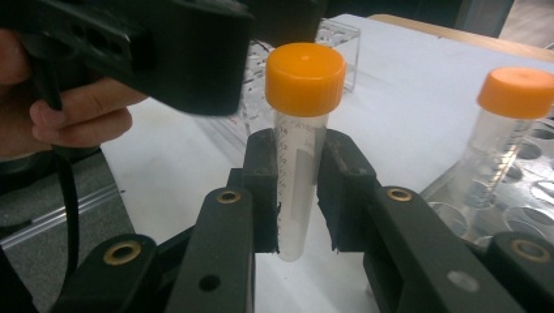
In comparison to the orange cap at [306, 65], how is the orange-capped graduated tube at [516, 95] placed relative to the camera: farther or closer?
farther

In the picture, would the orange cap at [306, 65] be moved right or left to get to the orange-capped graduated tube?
right

